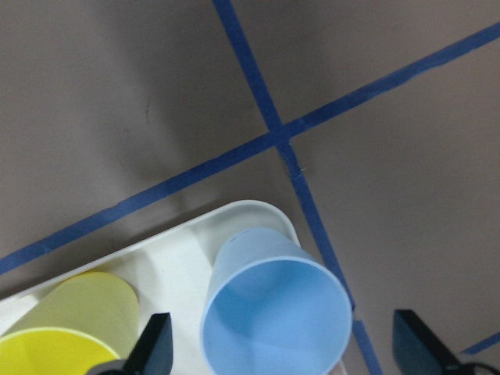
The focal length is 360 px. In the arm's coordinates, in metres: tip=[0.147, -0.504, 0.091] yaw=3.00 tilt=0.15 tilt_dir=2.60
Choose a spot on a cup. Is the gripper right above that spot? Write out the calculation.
Cup: pixel (83, 326)
Where the gripper would land: (250, 246)
Offset right in the picture ≈ -0.094 m
Offset up in the picture ≈ -0.013 m
Picture right, in the arm's axes = (cos(yaw), sin(yaw)) = (cos(3.00), sin(3.00)) = (-0.990, 0.141)
Picture up, in the arm's axes = (-sin(yaw), cos(yaw)) = (-0.141, -0.990)
Move = offset right * picture right + offset up * picture up = -0.094 * (-0.990, 0.141) + (-0.013) * (-0.141, -0.990) = (0.095, 0.000) m
Goal = tip + move = (0.147, -0.504) + (0.095, 0.000) = (0.242, -0.504) m
Distance to move = sqrt(0.095^2 + 0.000^2) = 0.095 m
Lined up (within 0.02 m)? 0.095 >= 0.02, so no
